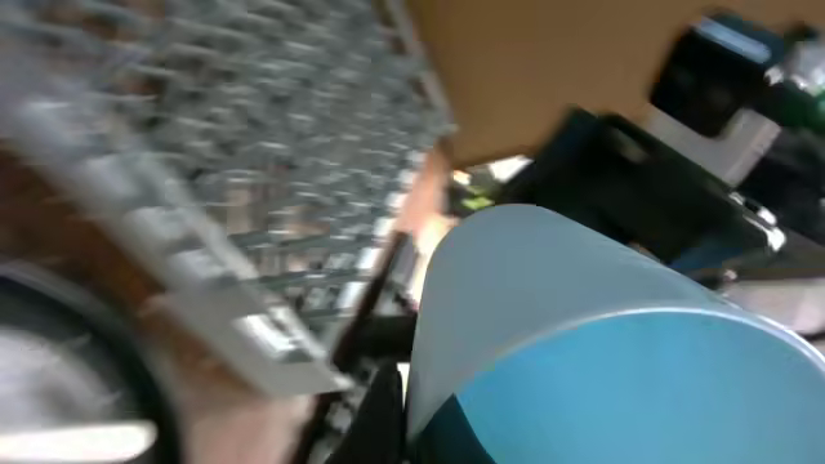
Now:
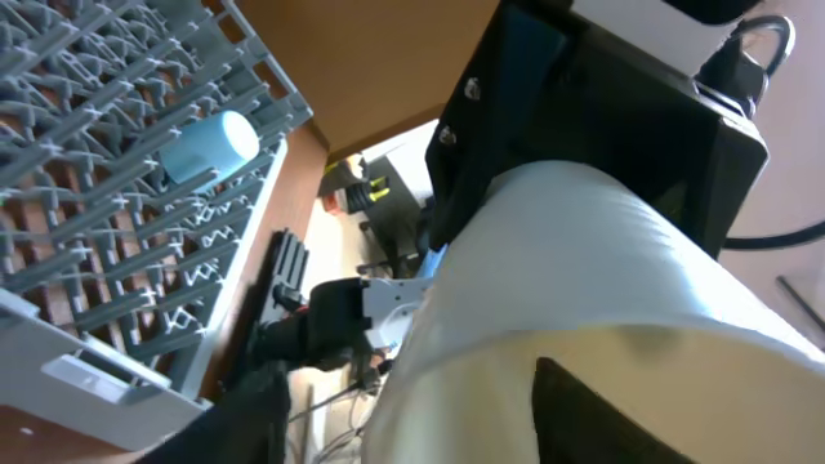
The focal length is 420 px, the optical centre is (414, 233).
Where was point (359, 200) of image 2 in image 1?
[460, 207]
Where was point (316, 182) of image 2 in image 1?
[438, 191]
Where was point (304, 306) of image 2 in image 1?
[415, 305]
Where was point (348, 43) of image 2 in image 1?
[499, 67]
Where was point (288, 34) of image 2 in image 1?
[444, 51]
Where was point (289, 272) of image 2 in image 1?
[405, 273]
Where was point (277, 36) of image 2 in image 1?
[434, 52]
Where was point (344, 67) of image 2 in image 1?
[489, 89]
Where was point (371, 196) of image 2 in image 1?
[473, 206]
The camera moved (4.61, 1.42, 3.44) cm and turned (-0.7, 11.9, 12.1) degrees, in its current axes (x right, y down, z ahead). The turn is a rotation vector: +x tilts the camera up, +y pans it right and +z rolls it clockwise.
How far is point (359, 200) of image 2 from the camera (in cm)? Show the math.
Same point in image 1: (460, 207)
Lens distortion: small
Corrected for the turn = (460, 207) rotated by (0.7, -11.9, -12.1) degrees = (366, 202)
Disparity in x = 366 - 359 = 7 px, too small to triangulate
Estimated depth ≈ 270.0 cm
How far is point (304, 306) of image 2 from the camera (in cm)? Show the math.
Same point in image 1: (415, 305)
Lens distortion: small
Corrected for the turn = (415, 305) rotated by (0.7, -11.9, -12.1) degrees = (342, 308)
Disparity in x = 342 - 304 = 38 px
Pixels from centre = 342 - 414 = -72 px
Depth = (focal length · move right - pixels from centre · move ahead) / disparity = (420 · 4.61 - (-72) · 3.44) / 38 = (1936.2 - (-247.68)) / 38 = 2183.88 / 38 = 57.5 cm
